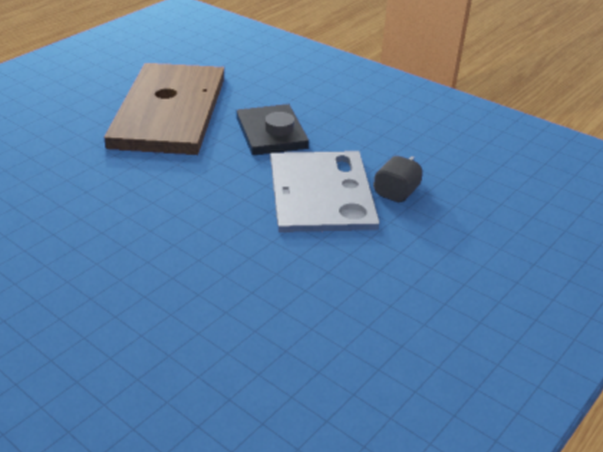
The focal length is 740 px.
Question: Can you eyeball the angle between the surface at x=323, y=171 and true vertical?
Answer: 90°

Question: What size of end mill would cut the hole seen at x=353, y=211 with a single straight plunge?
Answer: 31 millimetres

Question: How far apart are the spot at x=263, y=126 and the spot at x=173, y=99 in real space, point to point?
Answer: 141 millimetres

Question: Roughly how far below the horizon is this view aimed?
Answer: 37°

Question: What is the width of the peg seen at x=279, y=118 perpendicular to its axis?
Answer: 37 millimetres

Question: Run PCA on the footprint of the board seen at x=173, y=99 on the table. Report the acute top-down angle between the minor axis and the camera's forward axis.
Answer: 86°

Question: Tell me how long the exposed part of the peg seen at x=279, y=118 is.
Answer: 15 millimetres

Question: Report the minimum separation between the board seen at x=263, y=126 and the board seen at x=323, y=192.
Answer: 14 millimetres

